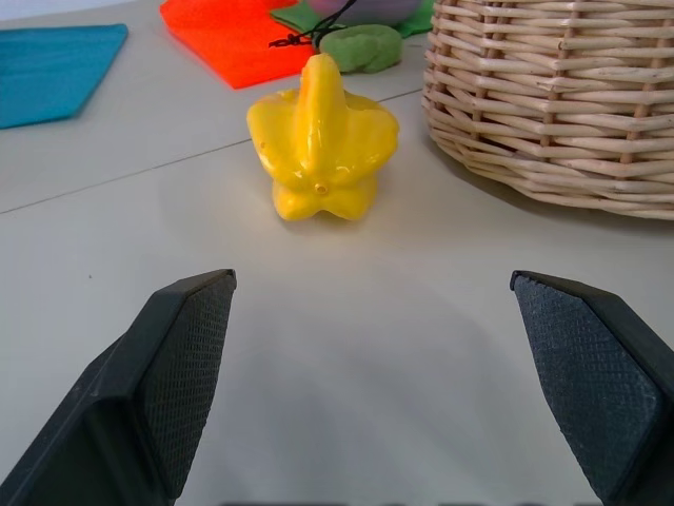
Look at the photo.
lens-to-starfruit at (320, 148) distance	7 inches
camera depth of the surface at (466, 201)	8 inches
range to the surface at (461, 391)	5 inches
